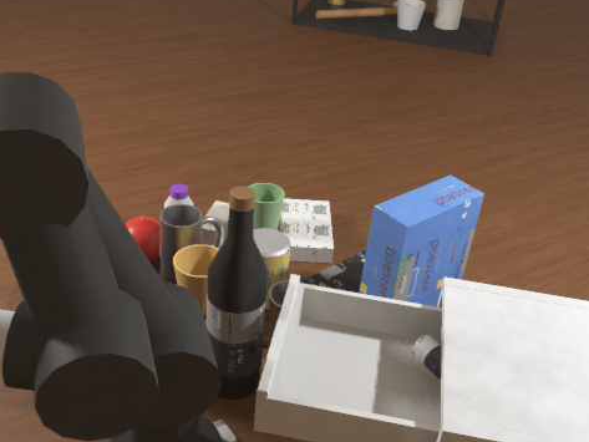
[request] Tell me the distance between the mug seen at column 181, row 235 and point column 443, row 286.
[reply] Around 415 mm
[request] Let me know how far beyond point column 457, row 198 the box seen at column 308, row 229 sits along the viewing direction.
[reply] Around 251 mm
[request] What is the Euclidean distance between the bottle seen at column 237, row 299 and the box seen at column 308, row 229?
[reply] Around 417 mm
[request] How far into the scene is point column 254, row 260, counting from the camera?
[reply] Around 914 mm
[request] Estimate the distance between the camera and the mug seen at column 181, row 235.
[reply] Around 1158 mm
[request] How far is point column 457, row 198 away from point column 304, row 121?
[reply] Around 740 mm
[request] Tell me how far into the scene the bottle seen at column 237, row 299 sits, measured from the camera.
[reply] Around 918 mm
[request] Can you estimate how far point column 156, row 425 is from point column 254, row 260?
[reply] Around 229 mm
